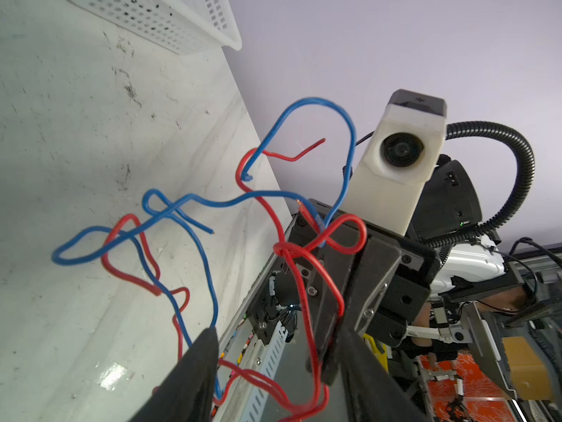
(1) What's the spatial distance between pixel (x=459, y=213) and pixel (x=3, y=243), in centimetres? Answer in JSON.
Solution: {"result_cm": 36}
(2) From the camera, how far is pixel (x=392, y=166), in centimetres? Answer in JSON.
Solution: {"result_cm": 14}
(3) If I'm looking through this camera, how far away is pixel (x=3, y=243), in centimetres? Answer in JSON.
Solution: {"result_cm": 17}
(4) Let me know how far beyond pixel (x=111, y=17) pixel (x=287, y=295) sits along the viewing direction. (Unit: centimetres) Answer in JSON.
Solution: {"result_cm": 17}
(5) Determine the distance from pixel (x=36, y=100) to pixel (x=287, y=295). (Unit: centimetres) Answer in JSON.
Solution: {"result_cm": 42}
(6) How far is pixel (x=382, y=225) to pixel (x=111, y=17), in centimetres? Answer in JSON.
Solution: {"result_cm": 40}
